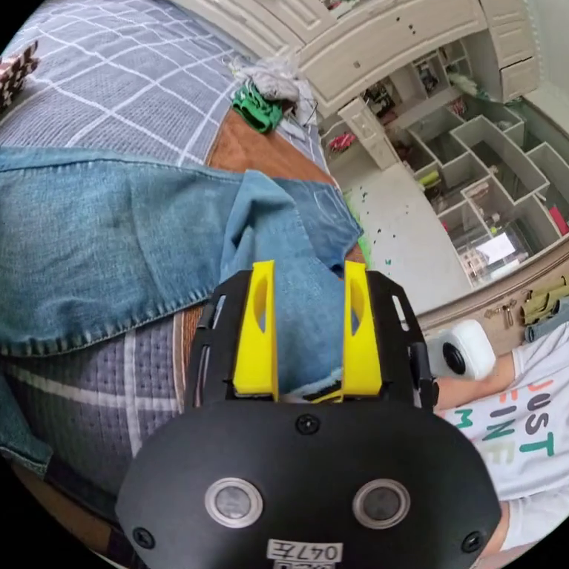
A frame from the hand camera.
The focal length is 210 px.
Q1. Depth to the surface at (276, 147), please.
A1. Around 82.3 cm

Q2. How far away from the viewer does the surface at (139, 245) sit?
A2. Around 28.7 cm

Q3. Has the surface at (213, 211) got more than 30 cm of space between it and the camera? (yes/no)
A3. Yes

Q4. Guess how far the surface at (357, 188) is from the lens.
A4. Around 265.3 cm

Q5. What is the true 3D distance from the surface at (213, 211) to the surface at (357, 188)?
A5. Around 279.8 cm

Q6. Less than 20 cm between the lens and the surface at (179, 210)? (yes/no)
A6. No

